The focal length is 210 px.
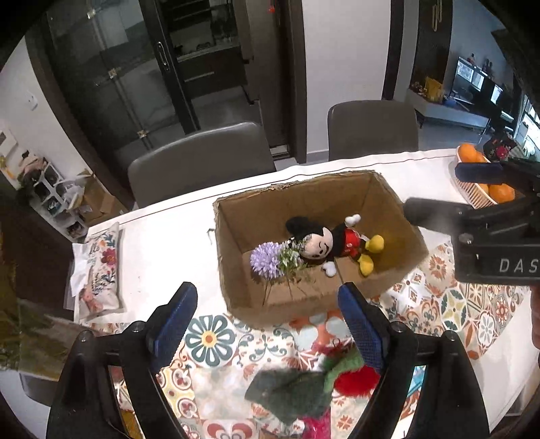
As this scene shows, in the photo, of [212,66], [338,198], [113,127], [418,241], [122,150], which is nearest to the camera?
[418,241]

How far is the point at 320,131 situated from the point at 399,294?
4.315 ft

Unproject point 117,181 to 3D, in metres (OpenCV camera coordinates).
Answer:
(-1.217, -0.389, 1.336)

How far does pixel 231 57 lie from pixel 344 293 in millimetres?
3137

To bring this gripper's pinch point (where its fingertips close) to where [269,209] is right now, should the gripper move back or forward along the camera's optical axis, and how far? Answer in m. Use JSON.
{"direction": "forward", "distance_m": 0.157}

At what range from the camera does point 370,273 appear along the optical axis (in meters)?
0.32

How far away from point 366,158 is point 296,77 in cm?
84.7

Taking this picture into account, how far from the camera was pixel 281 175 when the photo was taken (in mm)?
482

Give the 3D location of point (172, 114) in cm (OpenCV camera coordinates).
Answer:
(-62.2, -75.3, 110.5)

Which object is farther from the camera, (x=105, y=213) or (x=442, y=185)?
(x=105, y=213)

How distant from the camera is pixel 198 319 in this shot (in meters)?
0.33

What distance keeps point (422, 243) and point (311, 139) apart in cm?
137.0

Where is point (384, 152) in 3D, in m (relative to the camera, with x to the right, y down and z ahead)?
(0.367, -0.241, 0.544)

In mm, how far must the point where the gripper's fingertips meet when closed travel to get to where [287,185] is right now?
163

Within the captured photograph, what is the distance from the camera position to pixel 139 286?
1.209ft

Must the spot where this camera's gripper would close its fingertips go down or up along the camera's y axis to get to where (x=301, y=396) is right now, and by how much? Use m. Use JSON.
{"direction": "down", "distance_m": 0.190}

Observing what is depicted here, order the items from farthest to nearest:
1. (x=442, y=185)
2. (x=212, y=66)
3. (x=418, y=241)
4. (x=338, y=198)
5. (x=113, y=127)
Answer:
(x=212, y=66) > (x=113, y=127) > (x=442, y=185) > (x=338, y=198) > (x=418, y=241)

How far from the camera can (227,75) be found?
2.30 meters

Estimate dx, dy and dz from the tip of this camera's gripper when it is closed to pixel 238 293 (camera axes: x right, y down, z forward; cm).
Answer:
(-3.5, 4.3, 11.4)

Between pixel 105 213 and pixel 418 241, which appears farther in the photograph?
pixel 105 213

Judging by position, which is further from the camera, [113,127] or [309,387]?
[113,127]

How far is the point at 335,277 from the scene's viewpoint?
0.34m

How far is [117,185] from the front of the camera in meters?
1.33

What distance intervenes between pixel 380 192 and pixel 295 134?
1264mm

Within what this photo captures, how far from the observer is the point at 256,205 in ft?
0.91

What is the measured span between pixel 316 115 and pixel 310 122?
62 millimetres

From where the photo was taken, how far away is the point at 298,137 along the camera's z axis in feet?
4.44
